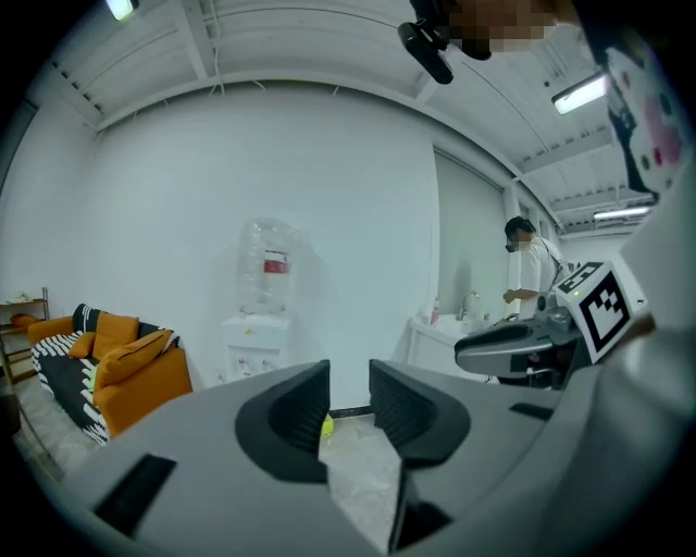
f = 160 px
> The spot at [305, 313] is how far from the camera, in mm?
Estimated at 982 millimetres.
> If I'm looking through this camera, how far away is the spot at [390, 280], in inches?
It's about 44.1 inches away.
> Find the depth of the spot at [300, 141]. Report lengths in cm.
Approximately 94.2 centimetres.
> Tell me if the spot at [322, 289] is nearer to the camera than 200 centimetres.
yep
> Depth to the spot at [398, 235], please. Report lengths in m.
1.129 metres.
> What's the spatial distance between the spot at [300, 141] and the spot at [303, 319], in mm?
Somewhere around 1228 millimetres.
